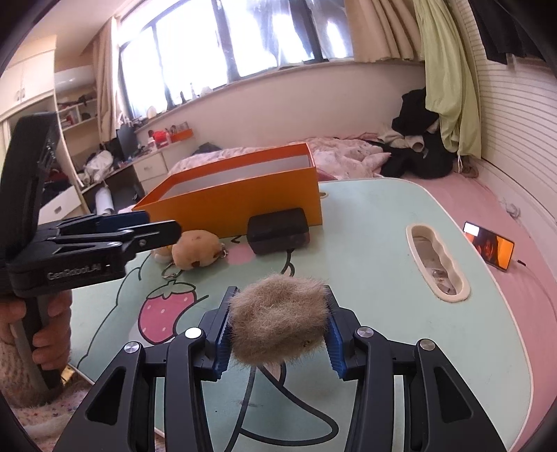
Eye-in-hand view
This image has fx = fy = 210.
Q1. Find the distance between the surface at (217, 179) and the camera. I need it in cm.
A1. ~33.2 cm

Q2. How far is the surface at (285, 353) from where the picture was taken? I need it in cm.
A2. ~8.5 cm

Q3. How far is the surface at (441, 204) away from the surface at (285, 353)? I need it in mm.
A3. ~710 mm

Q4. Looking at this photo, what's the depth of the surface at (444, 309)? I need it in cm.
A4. ~11.3 cm

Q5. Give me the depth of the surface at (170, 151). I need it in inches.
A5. ~52.6 in

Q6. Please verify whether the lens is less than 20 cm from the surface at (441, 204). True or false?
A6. False

